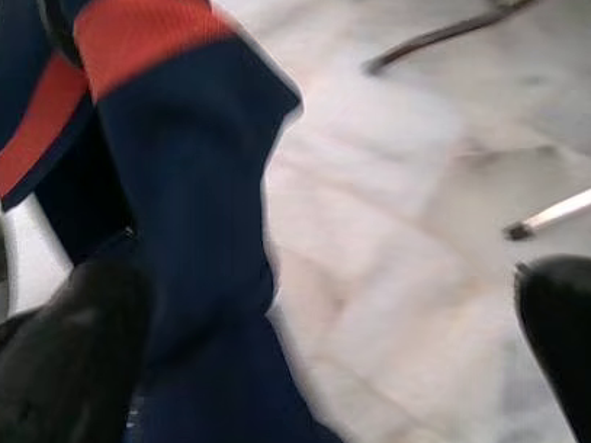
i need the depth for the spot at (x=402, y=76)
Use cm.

107.6 cm.

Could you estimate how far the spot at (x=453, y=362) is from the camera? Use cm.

86.0 cm.

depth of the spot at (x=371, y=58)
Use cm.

108.6 cm.

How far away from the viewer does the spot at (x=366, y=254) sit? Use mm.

910 mm.

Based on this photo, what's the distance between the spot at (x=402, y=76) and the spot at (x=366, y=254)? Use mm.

362 mm.

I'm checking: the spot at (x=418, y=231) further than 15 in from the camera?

Yep.

